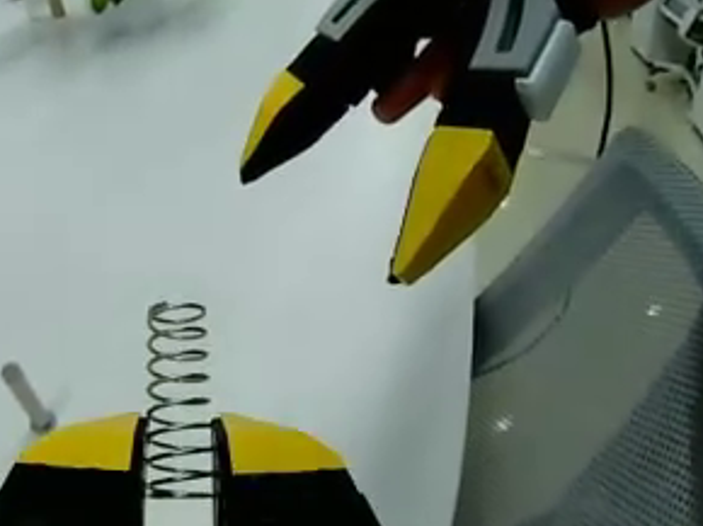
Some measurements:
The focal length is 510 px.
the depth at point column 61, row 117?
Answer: 51.1 cm
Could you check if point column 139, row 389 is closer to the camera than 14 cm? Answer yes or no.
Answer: no
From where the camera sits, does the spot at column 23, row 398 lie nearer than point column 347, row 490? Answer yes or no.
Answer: no
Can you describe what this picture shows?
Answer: A yellow and black gripper holds a coil spring upright over a white table, with a second yellow and black gripper open above it, a small grey rod lying to the left and a grey mesh chair to the right.
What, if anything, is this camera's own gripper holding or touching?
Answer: It is holding a metal coil spring between its jaws.
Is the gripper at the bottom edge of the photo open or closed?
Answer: It is partly closed, with a narrow gap between its jaws.
